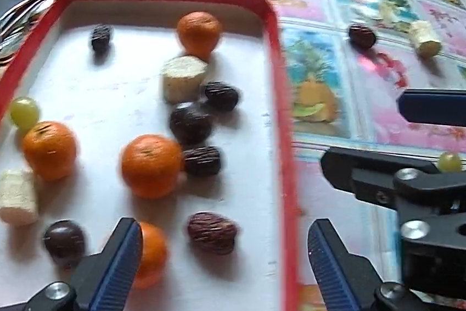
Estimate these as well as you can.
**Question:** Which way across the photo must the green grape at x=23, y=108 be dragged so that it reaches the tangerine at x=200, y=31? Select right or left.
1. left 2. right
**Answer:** 2. right

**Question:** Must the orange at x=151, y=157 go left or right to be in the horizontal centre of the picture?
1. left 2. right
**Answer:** 2. right

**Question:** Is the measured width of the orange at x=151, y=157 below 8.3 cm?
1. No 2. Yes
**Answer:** 2. Yes

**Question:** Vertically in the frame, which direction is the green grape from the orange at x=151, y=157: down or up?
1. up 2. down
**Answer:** 1. up

